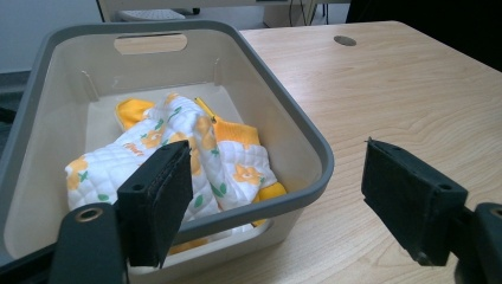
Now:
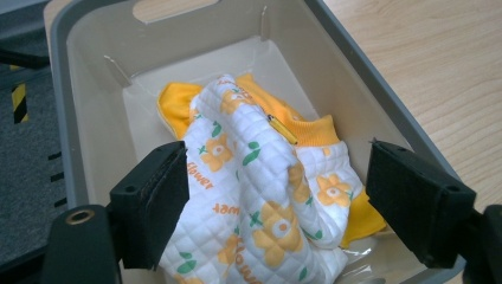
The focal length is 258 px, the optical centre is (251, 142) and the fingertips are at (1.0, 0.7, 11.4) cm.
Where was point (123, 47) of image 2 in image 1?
[100, 69]
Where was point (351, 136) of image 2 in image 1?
[272, 146]
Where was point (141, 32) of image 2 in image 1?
[117, 60]
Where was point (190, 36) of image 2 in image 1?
[156, 71]
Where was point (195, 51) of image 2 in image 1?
[160, 85]
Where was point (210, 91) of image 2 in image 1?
[161, 102]
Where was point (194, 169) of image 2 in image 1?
[132, 146]
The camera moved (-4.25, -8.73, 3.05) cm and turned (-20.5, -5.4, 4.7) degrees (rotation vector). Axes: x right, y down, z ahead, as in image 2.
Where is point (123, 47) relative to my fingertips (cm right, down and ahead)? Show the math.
Match in image 1: (100, 69)
Lens distortion: small
Without the rotation = (100, 69) rotated by (20.5, 5.4, -4.7) degrees = (98, -25)
Disparity in y = -25 - 47 = -72 px
Pixels from centre = -25 - 142 = -167 px
Depth = (focal length * move down - pixels from centre * move ahead) / disparity = (258 * (-8.73) - (-167) * 3.05) / (-72) = (-2252.34 - (-509.35)) / (-72) = -1742.99 / (-72) = 24.2 cm
Right of the camera = (x - centre x) * depth / focal length = (123 - 251) * 24.2 / 258 = -12.0 cm
Down from the camera = (y - centre y) * depth / focal length = (47 - 142) * 24.2 / 258 = -8.9 cm
From the fingertips = (right, down, depth) - fingertips = (-12.0, -8.9, 24.2) - (1.0, 0.7, 11.4) = (-13.0, -9.6, 12.8) cm
Would the fingertips close on that exact spot? no
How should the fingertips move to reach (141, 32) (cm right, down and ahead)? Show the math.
Match in image 1: (117, 60)
Lens distortion: small
Without the rotation = (117, 60) rotated by (20.5, 5.4, -4.7) degrees = (113, -39)
Disparity in y = -39 - 32 = -71 px
Pixels from centre = -39 - 142 = -181 px
Depth = (focal length * move down - pixels from centre * move ahead) / disparity = (258 * (-8.73) - (-181) * 3.05) / (-71) = (-2252.34 - (-552.05)) / (-71) = -1700.29 / (-71) = 23.9 cm
Right of the camera ≈ -10.3 cm
Down from the camera ≈ -10.3 cm
From the fingertips = (right, down, depth) - fingertips = (-10.3, -10.3, 23.9) - (1.0, 0.7, 11.4) = (-11.3, -11.0, 12.5) cm
Would the fingertips close on that exact spot? no
